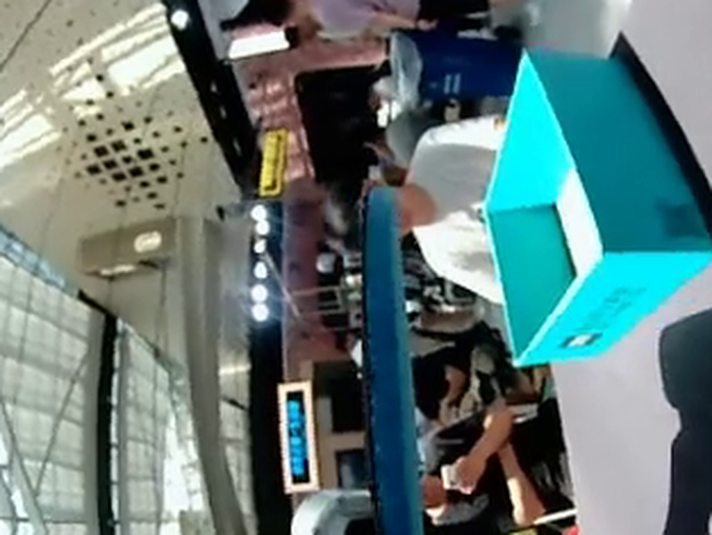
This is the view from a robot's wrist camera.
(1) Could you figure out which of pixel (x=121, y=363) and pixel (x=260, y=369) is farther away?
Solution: Pixel (x=260, y=369) is the farther one.
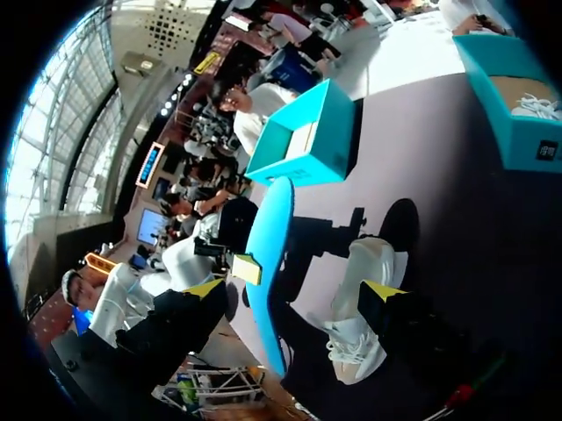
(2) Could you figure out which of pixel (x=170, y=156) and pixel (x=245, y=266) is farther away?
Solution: Pixel (x=170, y=156) is the farther one.
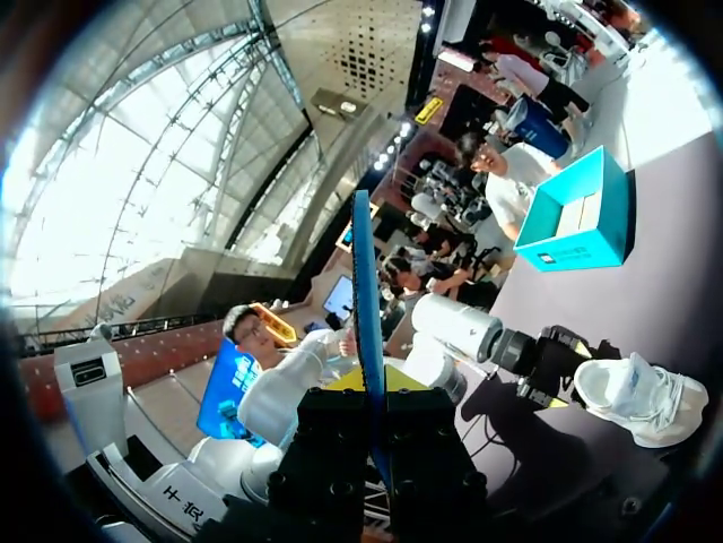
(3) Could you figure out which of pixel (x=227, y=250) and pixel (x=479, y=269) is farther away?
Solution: Pixel (x=227, y=250) is the farther one.
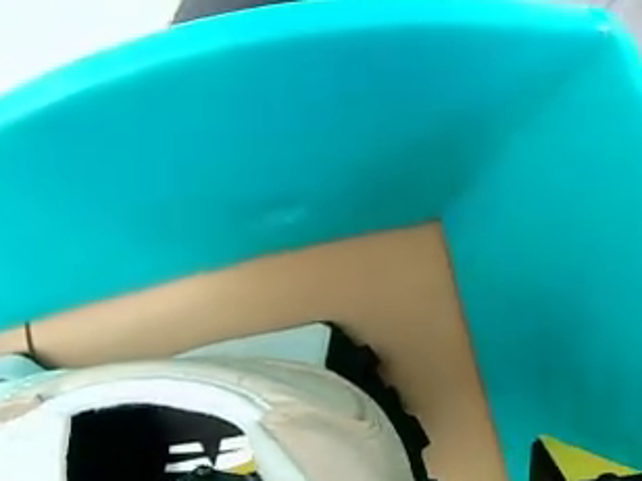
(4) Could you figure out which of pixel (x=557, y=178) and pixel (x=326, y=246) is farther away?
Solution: Pixel (x=326, y=246) is the farther one.
